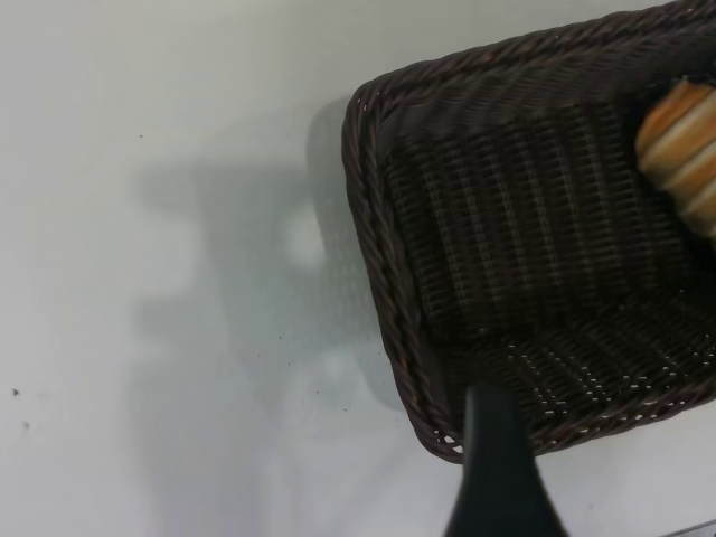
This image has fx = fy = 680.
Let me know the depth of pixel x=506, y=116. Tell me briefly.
About 16.8 inches from the camera.
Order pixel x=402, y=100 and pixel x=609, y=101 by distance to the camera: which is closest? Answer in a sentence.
Pixel x=402, y=100 is closer.
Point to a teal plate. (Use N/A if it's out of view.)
N/A
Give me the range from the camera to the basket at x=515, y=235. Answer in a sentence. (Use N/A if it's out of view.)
I'd estimate 17.2 inches.
